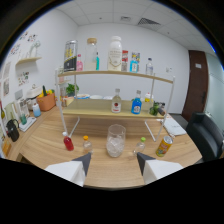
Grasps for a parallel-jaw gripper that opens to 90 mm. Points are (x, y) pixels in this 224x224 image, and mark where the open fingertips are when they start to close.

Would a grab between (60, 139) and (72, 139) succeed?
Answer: Yes

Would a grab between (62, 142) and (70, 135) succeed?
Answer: No

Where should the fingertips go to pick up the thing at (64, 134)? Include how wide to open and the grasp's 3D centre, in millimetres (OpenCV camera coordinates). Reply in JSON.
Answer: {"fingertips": [[61, 138], [71, 137]], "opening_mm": 48, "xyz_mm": [-196, 111, 328]}

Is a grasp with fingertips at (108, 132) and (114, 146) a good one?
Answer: Yes

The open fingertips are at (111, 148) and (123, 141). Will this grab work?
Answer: No

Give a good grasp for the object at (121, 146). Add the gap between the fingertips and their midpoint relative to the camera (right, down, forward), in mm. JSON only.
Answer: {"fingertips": [[103, 139], [128, 139]], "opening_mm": 88, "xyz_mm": [15, 95, 301]}

